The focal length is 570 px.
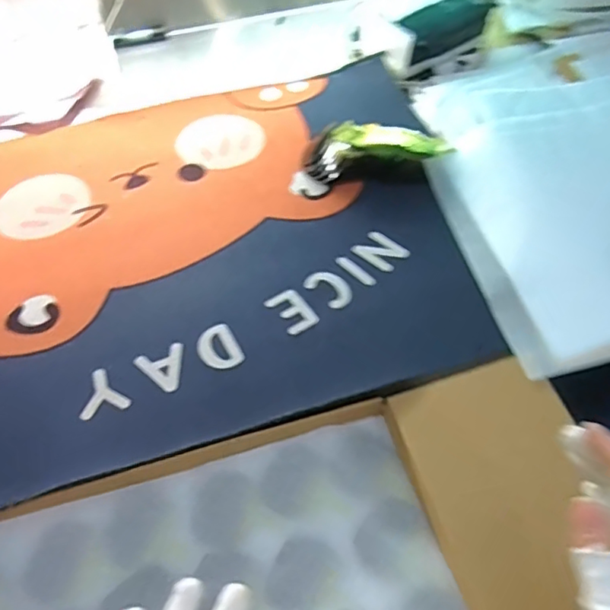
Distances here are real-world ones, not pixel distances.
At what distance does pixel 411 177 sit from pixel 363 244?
0.325ft

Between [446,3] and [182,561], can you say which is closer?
[182,561]

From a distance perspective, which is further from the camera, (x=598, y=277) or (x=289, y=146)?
(x=289, y=146)

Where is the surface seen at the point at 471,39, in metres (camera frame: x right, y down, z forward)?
(0.218, -0.346, 0.738)

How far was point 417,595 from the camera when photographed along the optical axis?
1.356 ft

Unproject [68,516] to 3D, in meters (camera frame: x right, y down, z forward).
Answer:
(-0.188, 0.168, 0.450)

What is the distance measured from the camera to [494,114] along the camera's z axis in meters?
0.627

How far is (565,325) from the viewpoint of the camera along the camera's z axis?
0.492 m

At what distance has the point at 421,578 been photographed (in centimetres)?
41.8

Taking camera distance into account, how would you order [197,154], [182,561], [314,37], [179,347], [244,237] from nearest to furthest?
[182,561], [179,347], [244,237], [197,154], [314,37]

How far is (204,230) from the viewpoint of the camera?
560mm

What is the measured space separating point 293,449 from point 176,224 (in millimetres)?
251

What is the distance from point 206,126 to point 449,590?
521mm

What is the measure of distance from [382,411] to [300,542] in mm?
125

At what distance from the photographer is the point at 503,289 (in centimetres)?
51.8

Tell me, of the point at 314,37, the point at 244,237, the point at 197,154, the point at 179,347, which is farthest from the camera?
the point at 314,37

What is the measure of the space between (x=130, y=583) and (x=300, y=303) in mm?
265

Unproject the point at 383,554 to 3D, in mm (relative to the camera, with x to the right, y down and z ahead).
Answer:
(60, 189, 429)

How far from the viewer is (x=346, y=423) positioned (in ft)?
1.608

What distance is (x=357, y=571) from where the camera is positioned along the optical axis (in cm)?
42.6

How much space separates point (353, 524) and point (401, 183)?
33.9 cm

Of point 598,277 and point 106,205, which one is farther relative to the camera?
point 106,205

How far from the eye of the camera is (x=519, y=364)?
480mm
